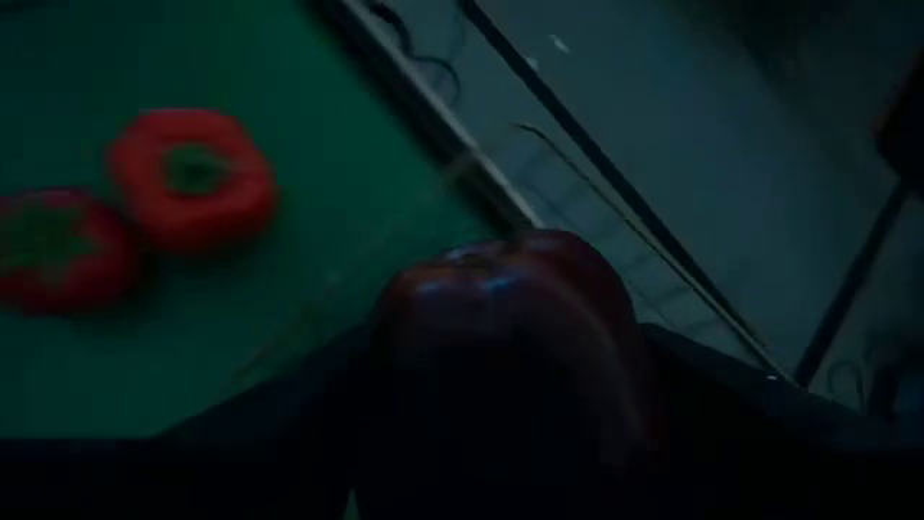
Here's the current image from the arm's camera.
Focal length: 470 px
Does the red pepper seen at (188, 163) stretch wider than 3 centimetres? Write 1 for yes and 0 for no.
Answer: 1
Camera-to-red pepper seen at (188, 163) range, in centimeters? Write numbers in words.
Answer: twenty-four centimetres
